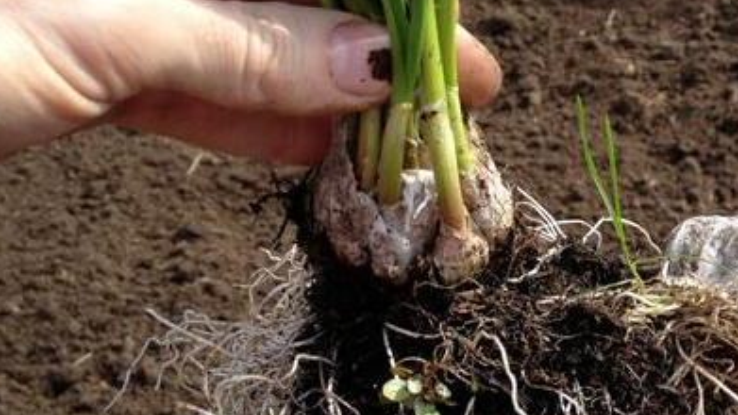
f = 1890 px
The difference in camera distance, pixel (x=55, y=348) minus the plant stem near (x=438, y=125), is 23 centimetres.
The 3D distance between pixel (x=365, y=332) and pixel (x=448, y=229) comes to 3 centimetres.
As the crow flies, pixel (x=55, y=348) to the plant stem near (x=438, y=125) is 28 centimetres.
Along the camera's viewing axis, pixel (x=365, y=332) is 43 centimetres out.
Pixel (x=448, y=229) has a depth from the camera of 42 centimetres.
